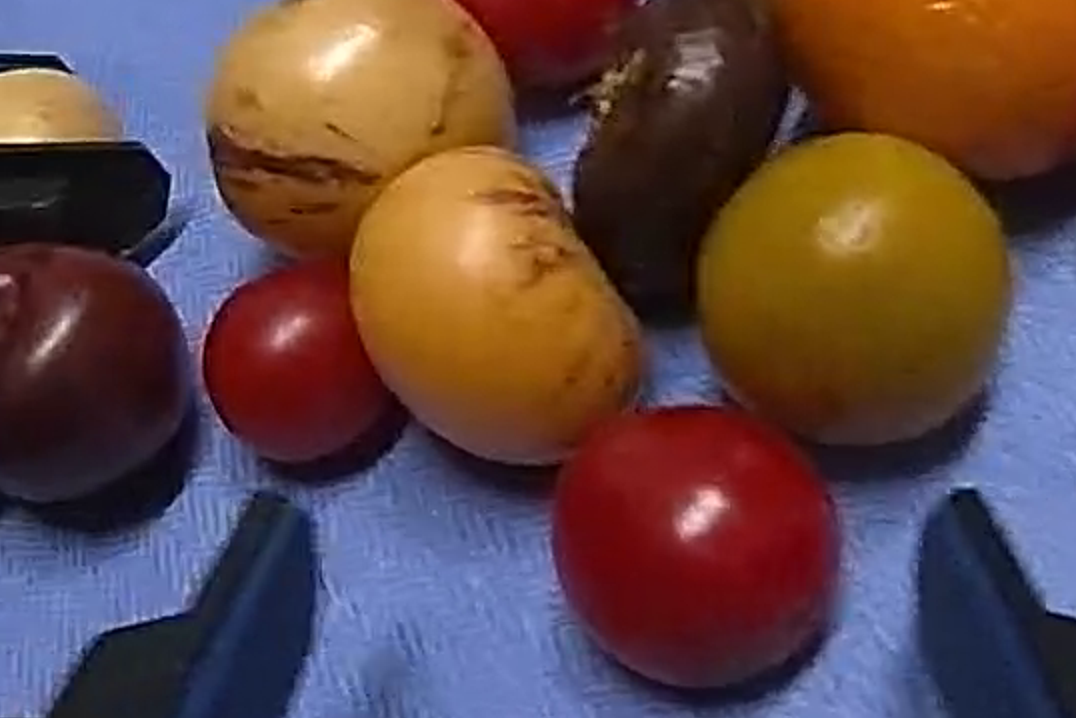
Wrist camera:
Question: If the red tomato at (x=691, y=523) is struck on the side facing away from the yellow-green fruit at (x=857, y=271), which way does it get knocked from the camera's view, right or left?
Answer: right

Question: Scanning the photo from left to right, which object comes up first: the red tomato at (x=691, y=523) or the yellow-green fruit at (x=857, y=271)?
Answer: the red tomato

